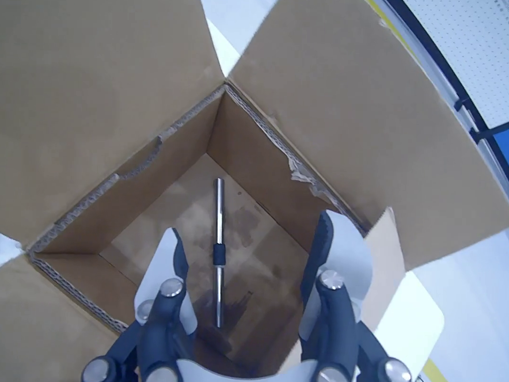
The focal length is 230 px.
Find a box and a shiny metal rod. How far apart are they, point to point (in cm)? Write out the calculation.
Box: at (102, 117), depth ~ 17.2 cm
Shiny metal rod: at (218, 248), depth ~ 33.7 cm
Difference across the image ~ 13.8 cm
Depth difference = 33.7 - 17.2 = 16.5 cm
Distance = sqrt(difference across the image**2 + depth difference**2) = sqrt(13.8**2 + 16.5**2) = 21.5 cm
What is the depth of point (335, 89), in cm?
21.0
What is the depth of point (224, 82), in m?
0.238
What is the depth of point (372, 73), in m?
0.195
